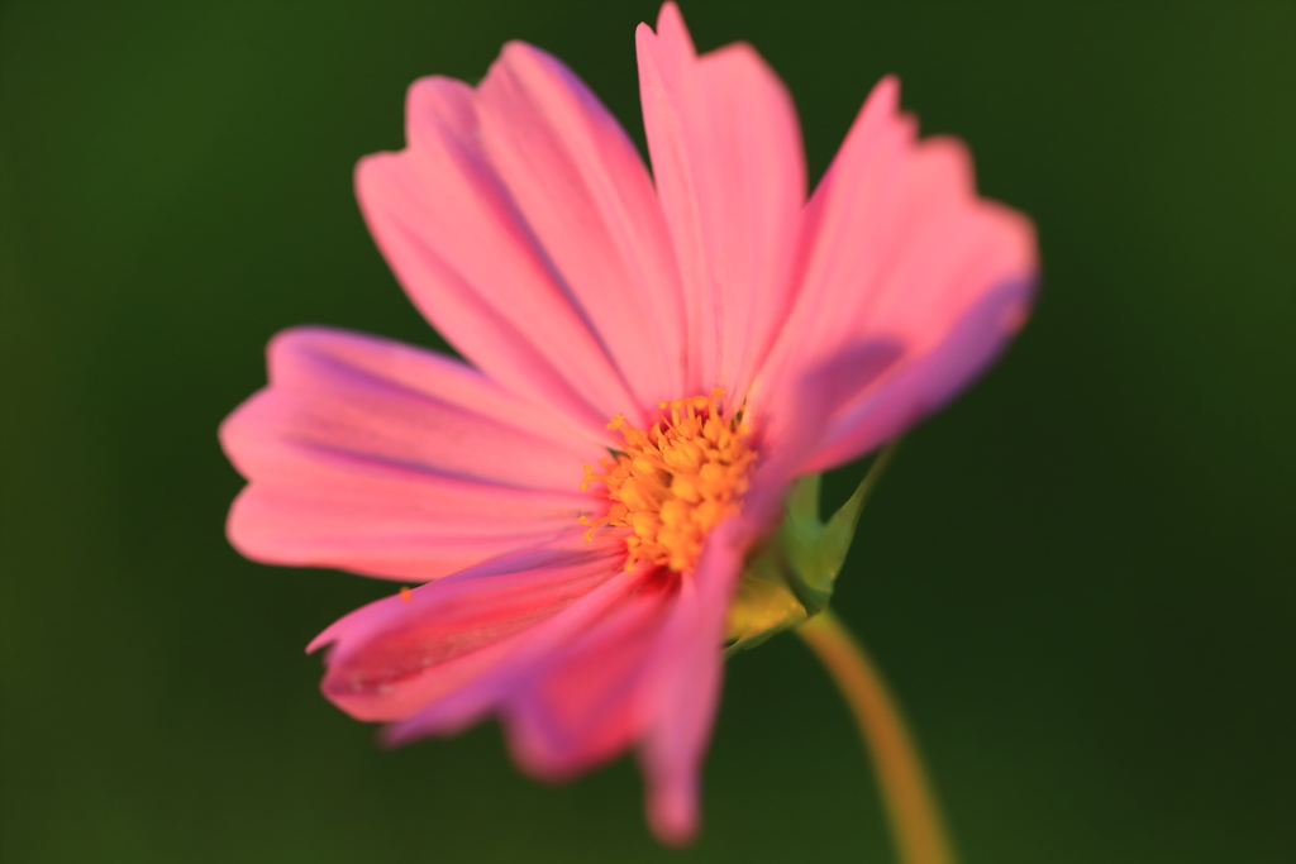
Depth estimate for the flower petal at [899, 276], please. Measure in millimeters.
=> roughly 101 mm
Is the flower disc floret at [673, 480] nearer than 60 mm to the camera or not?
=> no
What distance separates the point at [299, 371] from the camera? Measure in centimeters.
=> roughly 13.4 cm
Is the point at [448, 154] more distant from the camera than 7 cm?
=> yes
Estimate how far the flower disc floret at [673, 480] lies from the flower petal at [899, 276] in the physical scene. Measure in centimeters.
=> roughly 3.8 cm
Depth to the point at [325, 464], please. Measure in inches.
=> roughly 5.3 in
